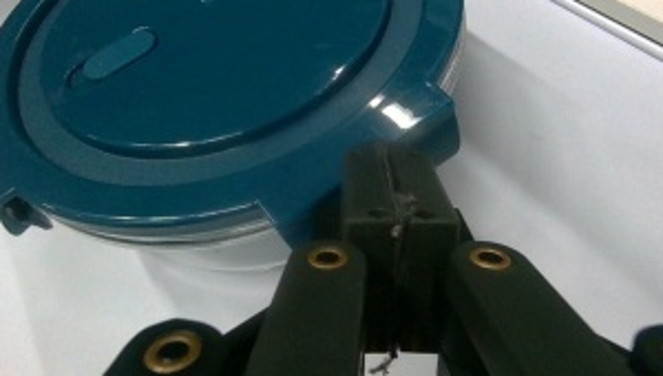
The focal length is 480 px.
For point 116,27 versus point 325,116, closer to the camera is point 325,116.
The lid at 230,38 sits 11.5 cm from the camera.
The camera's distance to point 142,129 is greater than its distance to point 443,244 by 2.7 cm.
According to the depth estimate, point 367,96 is 9.7 cm from the camera.
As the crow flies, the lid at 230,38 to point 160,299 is 9.9 cm.
